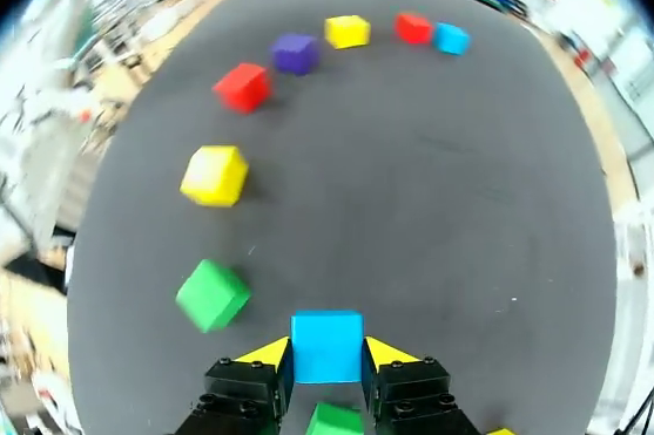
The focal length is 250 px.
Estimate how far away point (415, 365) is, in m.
0.072
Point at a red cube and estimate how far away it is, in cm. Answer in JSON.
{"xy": [243, 88], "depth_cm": 16.0}
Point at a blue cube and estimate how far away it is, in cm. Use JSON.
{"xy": [327, 338], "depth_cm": 9.5}
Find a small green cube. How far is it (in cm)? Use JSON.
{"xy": [213, 294], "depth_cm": 12.9}
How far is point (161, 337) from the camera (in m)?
0.152
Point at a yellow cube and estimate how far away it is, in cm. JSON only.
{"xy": [217, 168], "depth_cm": 14.3}
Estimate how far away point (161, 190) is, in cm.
17.3
